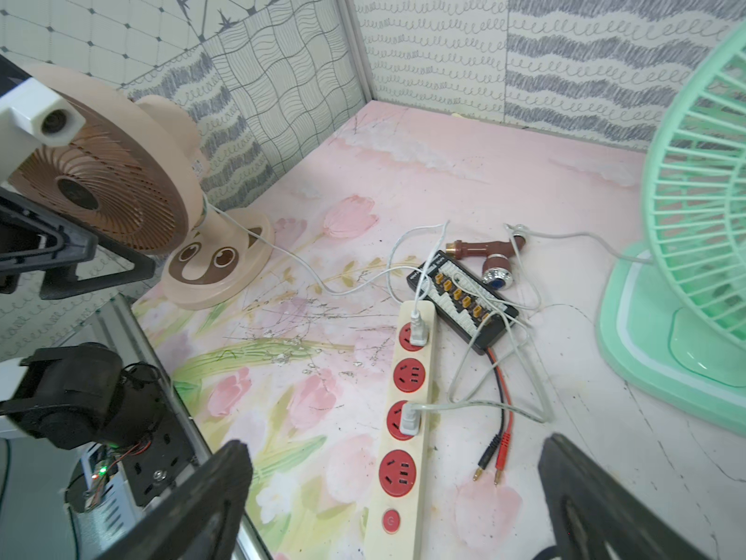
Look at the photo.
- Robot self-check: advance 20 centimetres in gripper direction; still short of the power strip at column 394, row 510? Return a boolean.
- False
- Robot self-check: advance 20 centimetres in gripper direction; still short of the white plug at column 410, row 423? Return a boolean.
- False
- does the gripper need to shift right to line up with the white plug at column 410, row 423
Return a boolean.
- True
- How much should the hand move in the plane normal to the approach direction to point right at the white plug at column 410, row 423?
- 1.7 centimetres right, then 17.7 centimetres down
